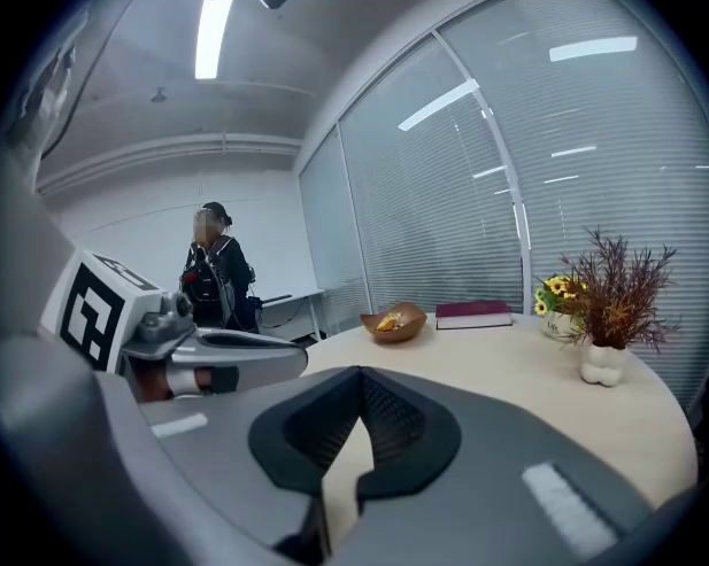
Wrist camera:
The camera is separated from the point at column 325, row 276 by seven feet.
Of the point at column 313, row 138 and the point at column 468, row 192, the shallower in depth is the point at column 468, row 192.
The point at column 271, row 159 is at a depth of seven feet.
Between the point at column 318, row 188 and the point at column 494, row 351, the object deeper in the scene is the point at column 318, row 188.
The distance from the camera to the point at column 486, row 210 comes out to two feet.
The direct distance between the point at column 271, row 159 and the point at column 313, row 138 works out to three feet.
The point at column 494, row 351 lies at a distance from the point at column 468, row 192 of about two feet.
